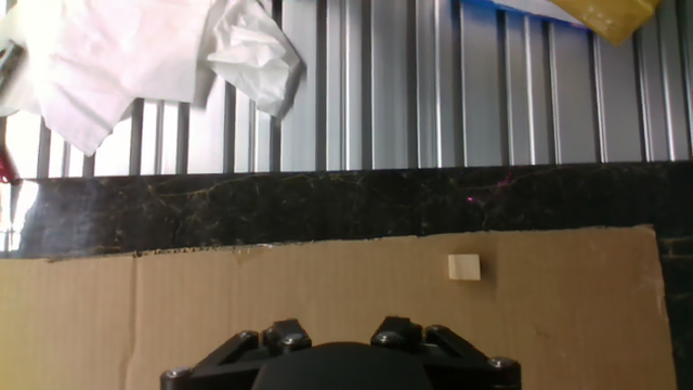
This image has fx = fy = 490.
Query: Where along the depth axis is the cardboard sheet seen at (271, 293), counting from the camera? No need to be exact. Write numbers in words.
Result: forty centimetres
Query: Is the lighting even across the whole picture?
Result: No, brighter at the left
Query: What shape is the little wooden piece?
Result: It looks like a small cube, with a roughly square face.
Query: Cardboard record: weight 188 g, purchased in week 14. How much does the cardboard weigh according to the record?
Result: The record gives its weight as 188 g.
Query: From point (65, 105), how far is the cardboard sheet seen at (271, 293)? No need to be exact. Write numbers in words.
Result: twenty-four centimetres
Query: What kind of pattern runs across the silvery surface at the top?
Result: It has parallel ridges or stripes running up and down.
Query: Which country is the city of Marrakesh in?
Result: Marrakesh is in Morocco.
